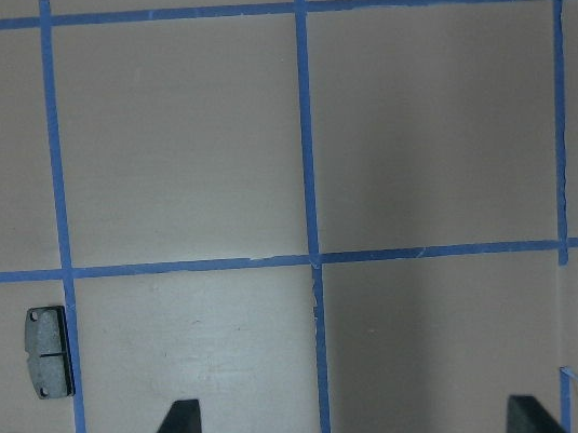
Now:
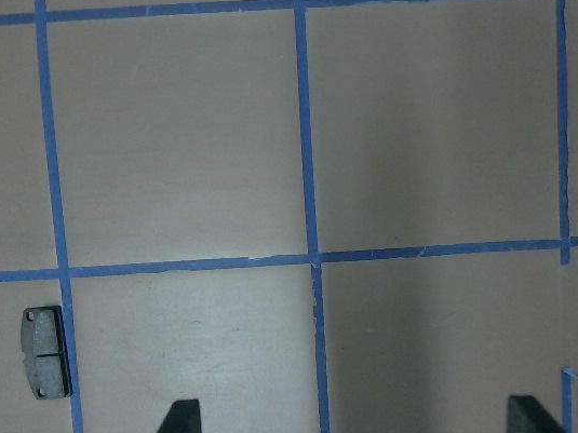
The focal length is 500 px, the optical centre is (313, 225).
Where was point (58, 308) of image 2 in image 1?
[62, 308]
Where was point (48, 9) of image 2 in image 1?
[52, 13]
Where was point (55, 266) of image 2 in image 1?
[59, 266]
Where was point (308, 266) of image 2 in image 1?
[309, 266]
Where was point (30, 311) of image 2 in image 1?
[34, 311]
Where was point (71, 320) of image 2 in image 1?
[74, 320]
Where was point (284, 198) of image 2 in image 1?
[285, 199]
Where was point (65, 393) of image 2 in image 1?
[68, 393]
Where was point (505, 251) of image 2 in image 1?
[503, 251]
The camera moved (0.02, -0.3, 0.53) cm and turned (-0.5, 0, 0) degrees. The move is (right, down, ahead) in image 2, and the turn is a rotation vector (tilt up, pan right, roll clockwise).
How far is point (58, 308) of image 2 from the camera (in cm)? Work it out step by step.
Match in image 1: (62, 308)
Lens distortion: small
Corrected for the turn = (62, 308) rotated by (0.5, 0, 0) degrees = (62, 304)
Shift in x = 62 - 58 = 4 px, too small to triangulate
Depth by eye ~ 47.8 cm
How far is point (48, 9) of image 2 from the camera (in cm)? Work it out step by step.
Match in image 1: (52, 13)
Lens distortion: small
Corrected for the turn = (52, 13) rotated by (0.5, 0, 0) degrees = (51, 8)
Shift in x = 51 - 48 = 3 px, too small to triangulate
Depth by eye ~ 46.1 cm
